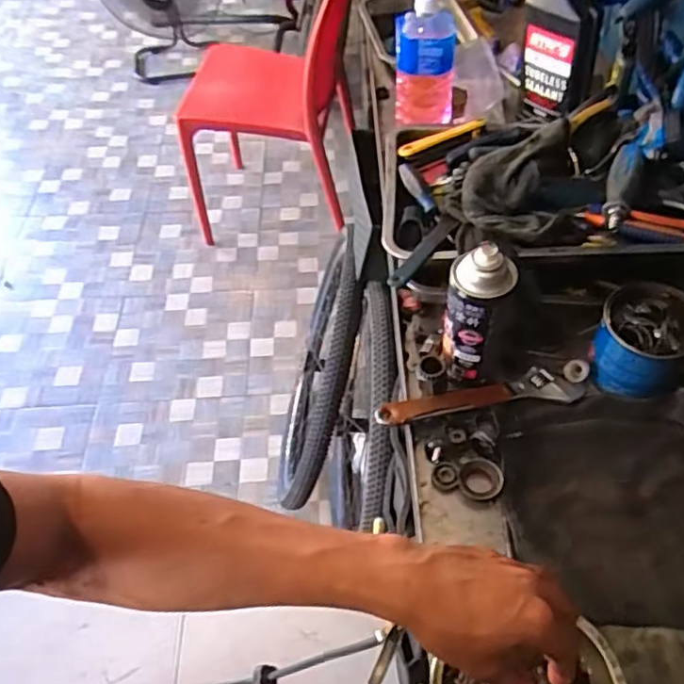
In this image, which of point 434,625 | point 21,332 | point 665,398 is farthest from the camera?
point 21,332

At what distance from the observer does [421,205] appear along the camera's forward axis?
76.6cm

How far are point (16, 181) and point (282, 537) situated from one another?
99.86 inches

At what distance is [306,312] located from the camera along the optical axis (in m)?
1.959

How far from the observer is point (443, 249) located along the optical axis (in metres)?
0.704

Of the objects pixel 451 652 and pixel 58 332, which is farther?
pixel 58 332

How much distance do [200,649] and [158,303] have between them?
1048 mm

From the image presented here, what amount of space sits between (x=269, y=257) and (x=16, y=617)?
1.210 m

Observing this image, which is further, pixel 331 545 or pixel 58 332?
pixel 58 332

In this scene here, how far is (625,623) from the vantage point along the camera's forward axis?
535 millimetres

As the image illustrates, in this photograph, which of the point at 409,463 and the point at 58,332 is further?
the point at 58,332

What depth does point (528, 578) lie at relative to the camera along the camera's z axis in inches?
16.09

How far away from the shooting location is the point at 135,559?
1.304 feet

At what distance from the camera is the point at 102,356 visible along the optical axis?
190.4 cm

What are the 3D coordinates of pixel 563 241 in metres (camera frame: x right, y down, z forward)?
(0.255, -0.114, 0.706)

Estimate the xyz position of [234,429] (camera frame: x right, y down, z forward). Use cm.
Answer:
(-29.2, 24.2, 175.7)

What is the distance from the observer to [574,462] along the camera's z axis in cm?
62.8

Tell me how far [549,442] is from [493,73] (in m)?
0.649

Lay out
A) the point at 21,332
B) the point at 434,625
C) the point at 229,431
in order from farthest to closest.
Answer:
the point at 21,332, the point at 229,431, the point at 434,625

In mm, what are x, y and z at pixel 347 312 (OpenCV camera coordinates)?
(13, -57, 1248)

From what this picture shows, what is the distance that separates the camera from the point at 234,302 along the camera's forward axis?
2.021 metres

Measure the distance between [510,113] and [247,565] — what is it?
34.40 inches

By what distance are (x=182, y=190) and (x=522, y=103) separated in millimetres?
1602
